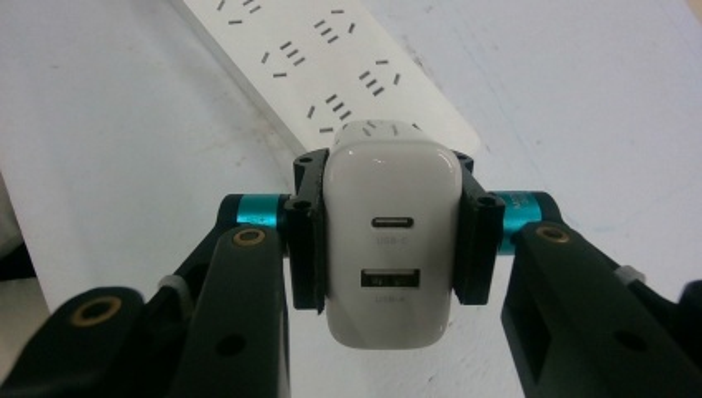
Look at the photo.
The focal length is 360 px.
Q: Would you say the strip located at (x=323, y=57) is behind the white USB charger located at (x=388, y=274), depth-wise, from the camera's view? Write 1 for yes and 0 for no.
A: 1
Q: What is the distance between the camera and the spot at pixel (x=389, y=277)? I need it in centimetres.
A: 9.7cm from the camera.
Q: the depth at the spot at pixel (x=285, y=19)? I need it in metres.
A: Estimated at 0.213m.
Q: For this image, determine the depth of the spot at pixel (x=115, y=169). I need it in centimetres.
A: Looks like 21.0cm.
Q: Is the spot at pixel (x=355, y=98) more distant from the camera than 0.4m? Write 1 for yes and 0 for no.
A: 0
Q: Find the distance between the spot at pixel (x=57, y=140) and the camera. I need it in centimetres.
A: Estimated at 21.0cm.
